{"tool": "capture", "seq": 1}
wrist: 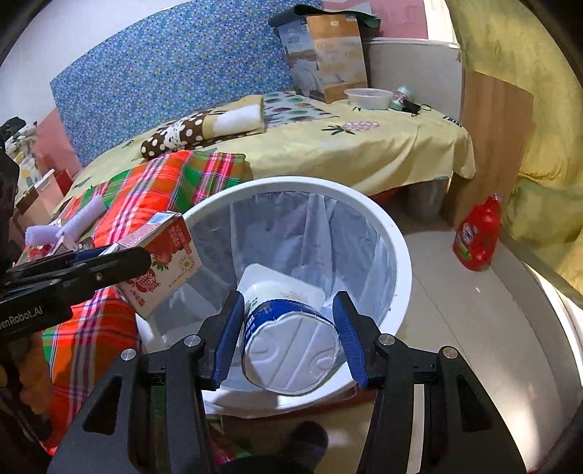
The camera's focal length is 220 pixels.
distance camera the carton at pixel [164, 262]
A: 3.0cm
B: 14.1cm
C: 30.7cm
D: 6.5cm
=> B: 14.1cm
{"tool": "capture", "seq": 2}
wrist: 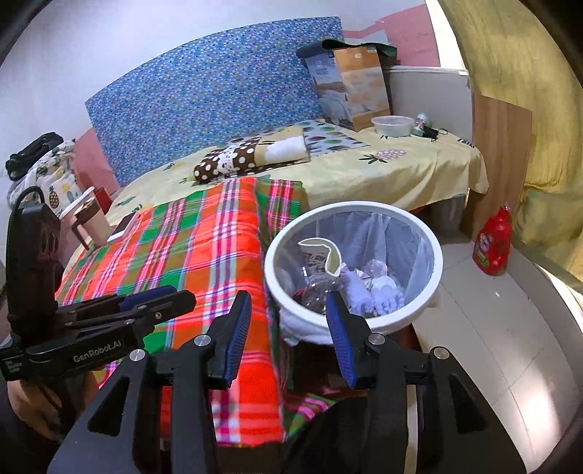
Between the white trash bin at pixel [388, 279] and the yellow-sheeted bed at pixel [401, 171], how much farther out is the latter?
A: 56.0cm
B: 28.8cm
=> B: 28.8cm
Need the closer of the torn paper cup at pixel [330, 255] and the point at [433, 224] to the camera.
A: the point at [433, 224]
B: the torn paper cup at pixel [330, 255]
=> B: the torn paper cup at pixel [330, 255]
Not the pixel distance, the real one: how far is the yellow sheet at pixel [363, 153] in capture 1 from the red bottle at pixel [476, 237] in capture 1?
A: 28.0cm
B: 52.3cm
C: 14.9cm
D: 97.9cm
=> B: 52.3cm
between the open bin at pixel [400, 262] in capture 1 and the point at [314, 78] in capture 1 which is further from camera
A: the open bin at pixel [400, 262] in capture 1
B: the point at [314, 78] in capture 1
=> B: the point at [314, 78] in capture 1
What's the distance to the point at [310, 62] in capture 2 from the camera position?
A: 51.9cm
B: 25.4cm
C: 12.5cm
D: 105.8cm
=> D: 105.8cm
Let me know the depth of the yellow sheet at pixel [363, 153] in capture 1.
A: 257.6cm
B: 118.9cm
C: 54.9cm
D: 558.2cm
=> C: 54.9cm
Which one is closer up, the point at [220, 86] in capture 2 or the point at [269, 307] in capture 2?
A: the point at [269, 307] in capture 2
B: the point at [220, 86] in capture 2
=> A: the point at [269, 307] in capture 2
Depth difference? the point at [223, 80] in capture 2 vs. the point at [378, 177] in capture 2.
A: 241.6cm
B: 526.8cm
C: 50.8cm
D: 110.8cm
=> C: 50.8cm
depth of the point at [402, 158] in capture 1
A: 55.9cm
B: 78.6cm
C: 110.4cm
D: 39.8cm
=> A: 55.9cm
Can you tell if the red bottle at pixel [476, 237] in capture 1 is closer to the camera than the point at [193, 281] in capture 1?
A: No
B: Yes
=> A: No
